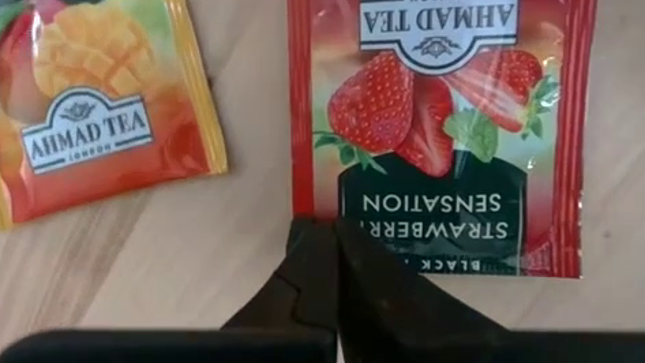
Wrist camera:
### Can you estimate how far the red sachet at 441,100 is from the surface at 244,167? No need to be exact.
About 5 cm, straight-line.

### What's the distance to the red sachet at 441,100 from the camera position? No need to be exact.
Maybe 10 cm.

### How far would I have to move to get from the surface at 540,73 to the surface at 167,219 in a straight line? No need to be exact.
Approximately 9 cm.

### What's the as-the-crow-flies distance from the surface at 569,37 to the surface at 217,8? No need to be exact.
About 8 cm apart.

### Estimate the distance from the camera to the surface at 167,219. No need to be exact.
Roughly 11 cm from the viewpoint.

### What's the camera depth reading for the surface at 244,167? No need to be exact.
The depth is 11 cm.

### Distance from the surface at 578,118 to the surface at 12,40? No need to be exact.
That's roughly 13 cm.

